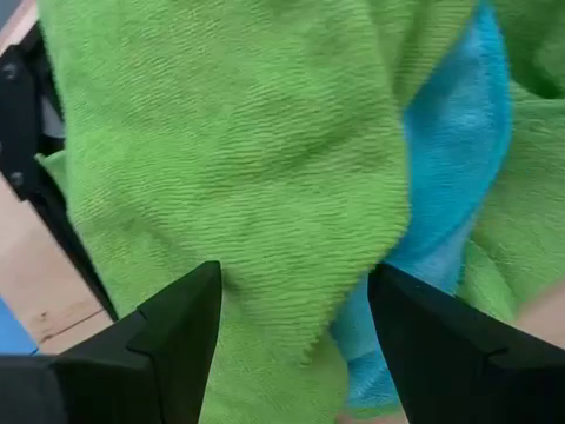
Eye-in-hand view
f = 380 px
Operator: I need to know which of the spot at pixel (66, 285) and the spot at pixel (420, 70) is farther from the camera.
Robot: The spot at pixel (66, 285) is further away.
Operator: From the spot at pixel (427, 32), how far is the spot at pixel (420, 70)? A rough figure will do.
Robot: It comes to 10mm.
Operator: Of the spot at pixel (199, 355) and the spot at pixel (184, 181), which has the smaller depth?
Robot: The spot at pixel (199, 355), by the look of it.
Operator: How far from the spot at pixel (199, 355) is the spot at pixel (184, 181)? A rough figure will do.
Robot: ~57mm
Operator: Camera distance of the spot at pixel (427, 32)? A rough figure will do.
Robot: Its depth is about 112mm.
